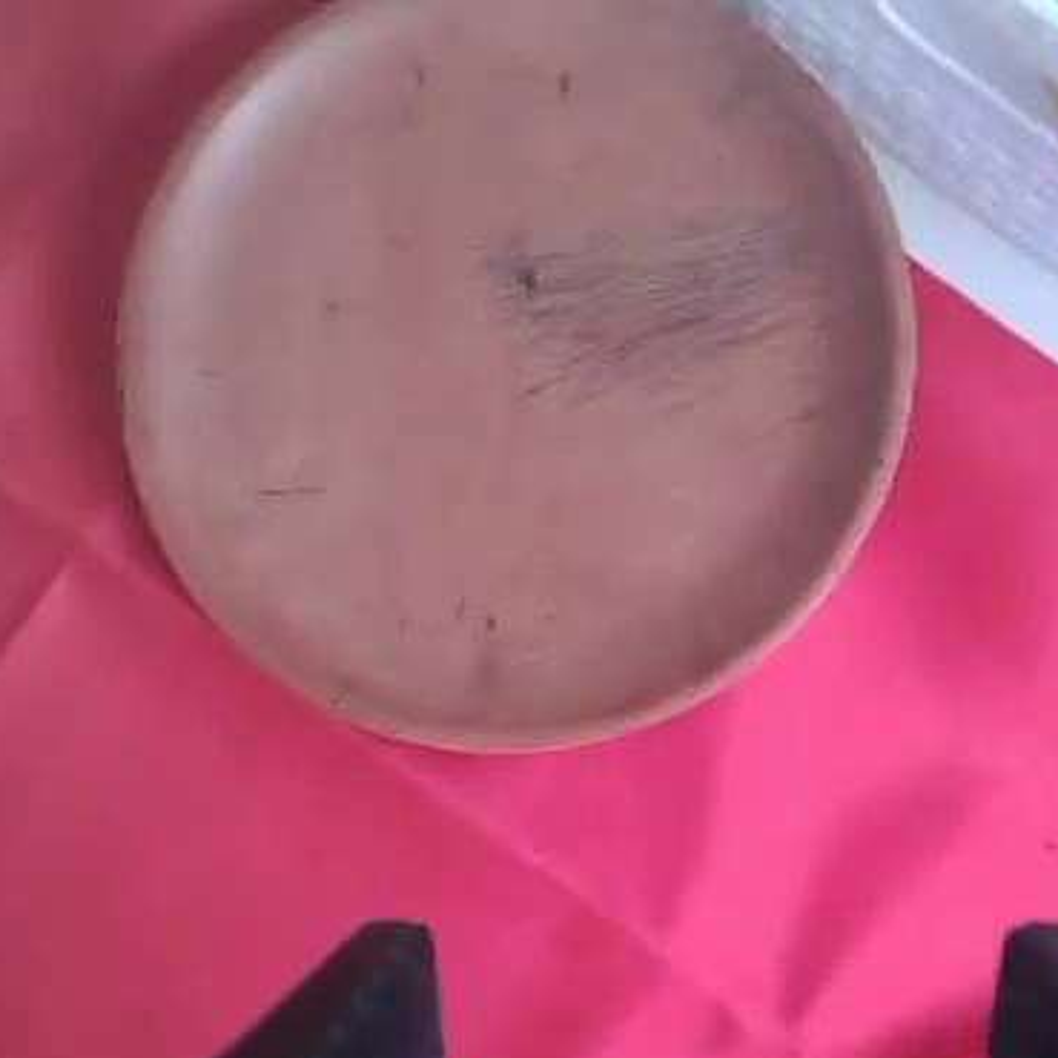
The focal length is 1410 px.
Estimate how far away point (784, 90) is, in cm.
27.3
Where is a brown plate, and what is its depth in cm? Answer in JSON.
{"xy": [517, 328], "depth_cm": 27.9}
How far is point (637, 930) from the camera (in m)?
0.27
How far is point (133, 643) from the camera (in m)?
0.28
